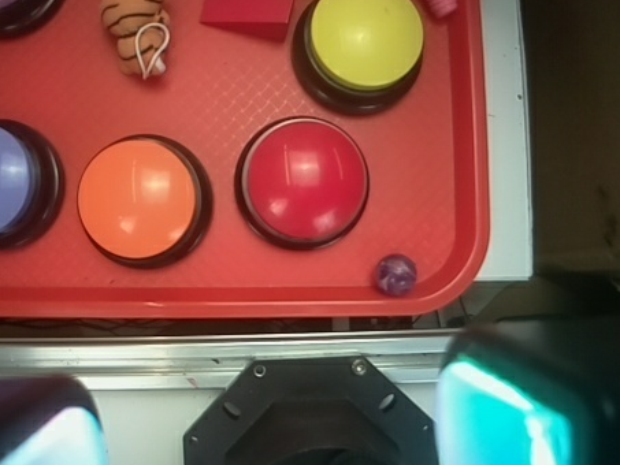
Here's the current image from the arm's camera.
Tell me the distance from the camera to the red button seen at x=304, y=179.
Approx. 265 millimetres
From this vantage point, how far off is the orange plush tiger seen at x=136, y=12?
Approx. 265 millimetres
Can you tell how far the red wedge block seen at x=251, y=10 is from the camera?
Approx. 290 millimetres
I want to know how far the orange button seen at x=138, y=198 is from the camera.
Approx. 250 millimetres
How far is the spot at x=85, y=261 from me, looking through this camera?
Approx. 276 millimetres
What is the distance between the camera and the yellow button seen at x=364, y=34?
Approx. 270 millimetres
